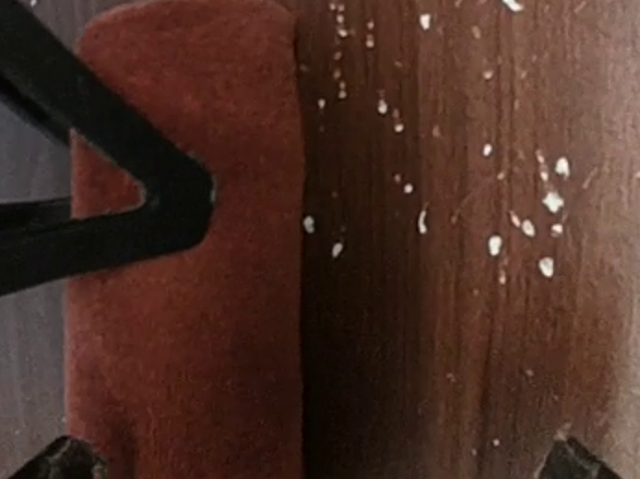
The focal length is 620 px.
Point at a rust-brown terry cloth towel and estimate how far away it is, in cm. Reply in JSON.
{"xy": [184, 343], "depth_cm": 12.7}
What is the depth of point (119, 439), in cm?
12.1
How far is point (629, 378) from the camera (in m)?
0.125
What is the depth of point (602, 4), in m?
0.126
